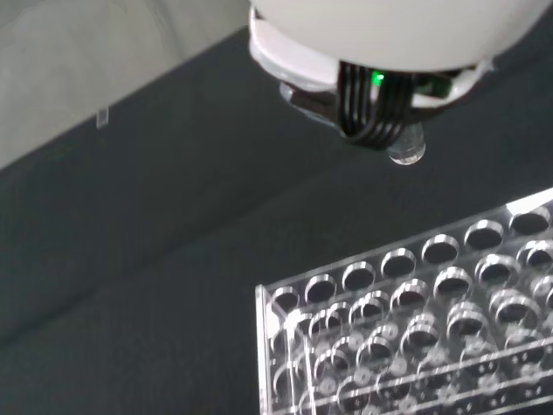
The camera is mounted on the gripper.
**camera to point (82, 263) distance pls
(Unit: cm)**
Point (82, 263) sits about 55.3 cm away.

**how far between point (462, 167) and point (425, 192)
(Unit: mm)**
Best guess: 35 mm.

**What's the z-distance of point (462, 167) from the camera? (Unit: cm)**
I'd say 42.0 cm.

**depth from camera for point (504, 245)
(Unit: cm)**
That's 33.8 cm.

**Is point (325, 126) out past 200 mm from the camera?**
Yes

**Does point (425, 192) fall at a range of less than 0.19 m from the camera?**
No

